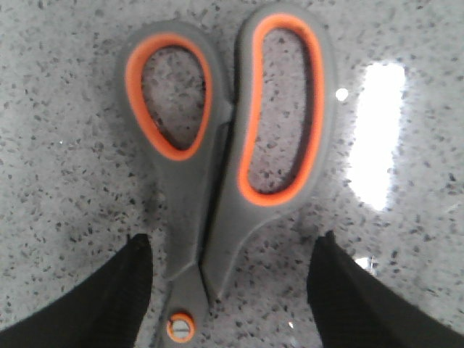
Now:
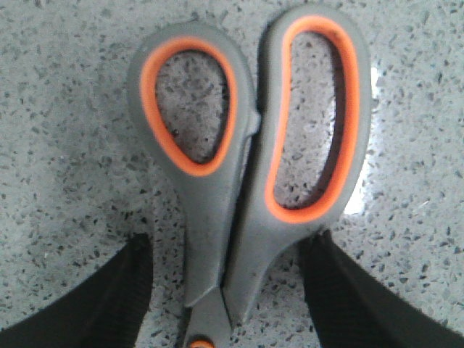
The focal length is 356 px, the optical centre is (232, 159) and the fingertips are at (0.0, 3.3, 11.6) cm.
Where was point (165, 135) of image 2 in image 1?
[149, 122]
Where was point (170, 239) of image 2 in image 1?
[156, 219]
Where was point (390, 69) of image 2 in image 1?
[358, 64]
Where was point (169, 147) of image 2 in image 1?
[151, 133]
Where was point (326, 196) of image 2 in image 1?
[296, 181]
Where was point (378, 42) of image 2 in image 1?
[346, 38]
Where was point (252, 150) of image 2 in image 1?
[229, 138]
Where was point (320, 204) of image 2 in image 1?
[290, 189]
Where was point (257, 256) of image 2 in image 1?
[231, 236]
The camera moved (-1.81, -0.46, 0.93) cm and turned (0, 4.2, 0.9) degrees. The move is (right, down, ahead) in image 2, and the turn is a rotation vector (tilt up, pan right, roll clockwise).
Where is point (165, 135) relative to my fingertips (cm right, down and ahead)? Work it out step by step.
In image 1: (149, 122)
Lens distortion: small
With the camera's turn undone = (149, 122) rotated by (0, -4.2, -0.9) degrees = (120, 123)
Parallax in x = 120 - 165 = -45 px
Pixels from centre = 120 - 232 = -112 px
Depth = (focal length · move right - pixels from centre · move ahead) / parallax = (356 · (-1.81) - (-112) · 0.93) / (-45) = (-644.36 - (-104.16)) / (-45) = -540.2 / (-45) = 12.0 cm
Right of the camera = (x - centre x) · depth / focal length = (165 - 232) · 12.0 / 356 = -2.3 cm
Down from the camera = (y - centre y) · depth / focal length = (135 - 159) · 12.0 / 356 = -0.8 cm
From the fingertips = (right, down, depth) - fingertips = (-2.3, -0.8, 12.0) - (0.0, 3.3, 11.6) = (-2.3, -4.1, 0.4) cm
If I closed now, would that point be between the fingertips? no
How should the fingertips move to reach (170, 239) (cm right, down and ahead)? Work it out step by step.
In image 1: (156, 219)
Lens distortion: small
With the camera's turn undone = (156, 219) rotated by (0, -4.2, -0.9) degrees = (129, 222)
Parallax in x = 129 - 170 = -41 px
Pixels from centre = 129 - 232 = -103 px
Depth = (focal length · move right - pixels from centre · move ahead) / parallax = (356 · (-1.81) - (-103) · 0.93) / (-41) = (-644.36 - (-95.79)) / (-41) = -548.57 / (-41) = 13.4 cm
Right of the camera = (x - centre x) · depth / focal length = (170 - 232) · 13.4 / 356 = -2.3 cm
Down from the camera = (y - centre y) · depth / focal length = (239 - 159) · 13.4 / 356 = 3.0 cm
From the fingertips = (right, down, depth) - fingertips = (-2.3, 3.0, 13.4) - (0.0, 3.3, 11.6) = (-2.3, -0.3, 1.8) cm
If I closed now, would that point be between the fingertips? no
